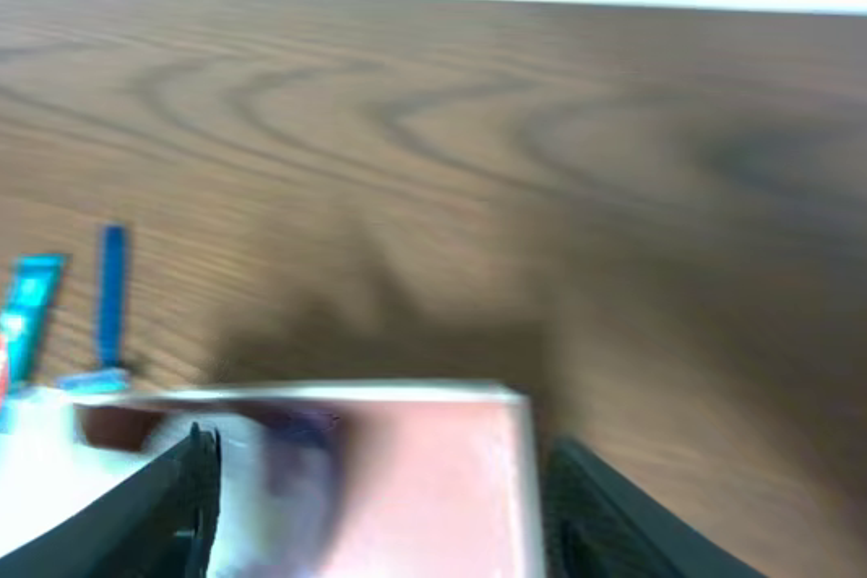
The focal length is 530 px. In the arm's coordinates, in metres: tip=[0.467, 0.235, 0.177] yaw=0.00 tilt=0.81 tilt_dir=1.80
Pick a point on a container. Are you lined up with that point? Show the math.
Container: at (458, 465)
Spot straight below the gripper: (468, 477)
Error right in the image ≈ -0.005 m
Error up in the image ≈ 0.006 m
Image right, in the arm's axes = (cos(yaw), sin(yaw)) = (cos(0.00), sin(0.00)) = (1.000, 0.000)
Image up, in the arm's axes = (-sin(yaw), cos(yaw)) = (0.000, 1.000)
Move = error right × image right + error up × image up = -0.005 × (1.000, 0.000) + 0.006 × (0.000, 1.000) = (-0.005, 0.006) m
New position = tip + move = (0.467, 0.235) + (-0.005, 0.006) = (0.462, 0.241) m
Distance to move = √((-0.005)² + 0.006²) = 0.008 m
Lined up (within 0.02 m)? 0.008 < 0.02, so yes
